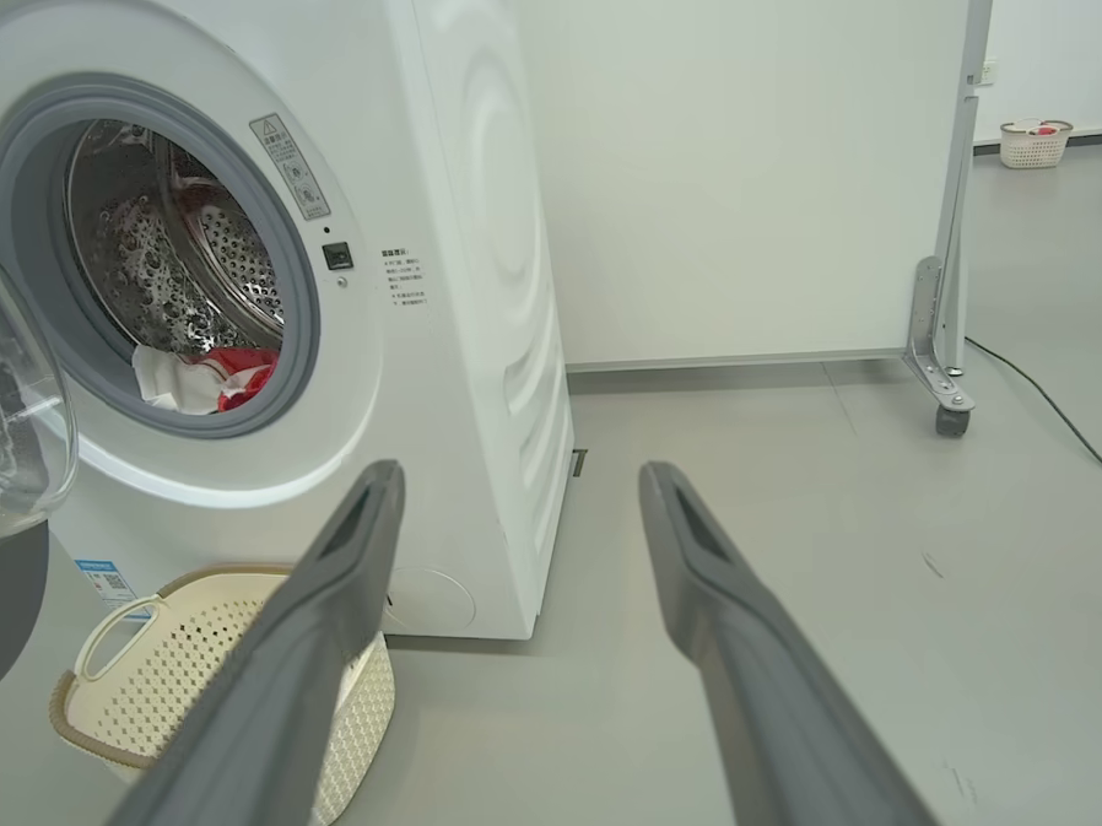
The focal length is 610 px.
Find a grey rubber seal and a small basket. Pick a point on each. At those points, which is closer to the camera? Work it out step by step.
Grey rubber seal: at (70, 101), depth ≈ 46.9 cm
Small basket: at (1030, 150), depth ≈ 233.8 cm
Compare the depths: 46.9 < 233.8
Answer: grey rubber seal
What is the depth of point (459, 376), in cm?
52.1
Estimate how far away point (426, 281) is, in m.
0.481
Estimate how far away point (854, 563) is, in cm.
75.6
